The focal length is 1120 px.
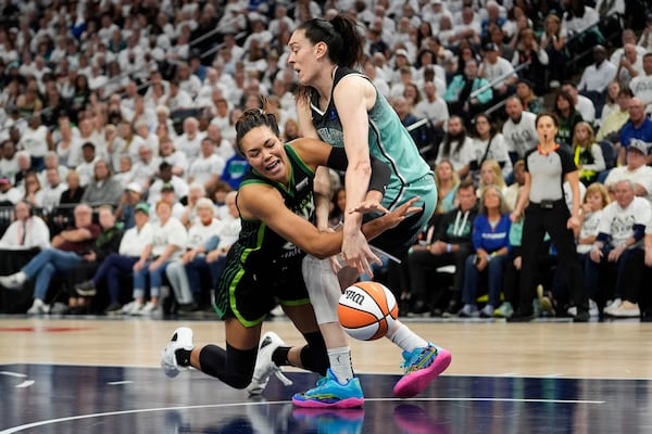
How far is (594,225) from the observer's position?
10.7 m

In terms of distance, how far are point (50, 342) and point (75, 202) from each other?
19.8ft

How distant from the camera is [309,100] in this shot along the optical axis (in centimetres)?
493

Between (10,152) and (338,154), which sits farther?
(10,152)

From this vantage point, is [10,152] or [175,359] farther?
[10,152]

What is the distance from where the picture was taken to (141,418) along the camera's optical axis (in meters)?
4.32

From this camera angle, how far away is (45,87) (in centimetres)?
1884

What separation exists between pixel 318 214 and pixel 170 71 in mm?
14204

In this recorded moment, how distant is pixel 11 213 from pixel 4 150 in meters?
2.43

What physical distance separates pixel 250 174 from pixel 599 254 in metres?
6.33

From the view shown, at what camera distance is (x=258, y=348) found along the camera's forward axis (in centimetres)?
505

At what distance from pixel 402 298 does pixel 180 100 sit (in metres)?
6.44

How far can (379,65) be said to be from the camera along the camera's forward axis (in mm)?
14695

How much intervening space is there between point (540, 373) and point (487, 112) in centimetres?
793

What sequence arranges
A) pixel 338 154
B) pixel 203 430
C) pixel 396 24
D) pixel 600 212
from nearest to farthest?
pixel 203 430 < pixel 338 154 < pixel 600 212 < pixel 396 24

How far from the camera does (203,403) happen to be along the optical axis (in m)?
4.83

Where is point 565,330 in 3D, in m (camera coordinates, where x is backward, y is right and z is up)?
(-8.94, 1.92, -0.91)

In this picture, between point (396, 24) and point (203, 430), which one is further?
point (396, 24)

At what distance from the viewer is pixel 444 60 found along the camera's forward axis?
14.5 meters

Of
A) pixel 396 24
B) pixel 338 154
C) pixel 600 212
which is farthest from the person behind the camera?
pixel 396 24

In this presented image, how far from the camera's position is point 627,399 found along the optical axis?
462cm

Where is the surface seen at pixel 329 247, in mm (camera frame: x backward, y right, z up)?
(-4418, 15, -122)

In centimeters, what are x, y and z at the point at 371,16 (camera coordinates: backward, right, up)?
(-1641, 66, 294)
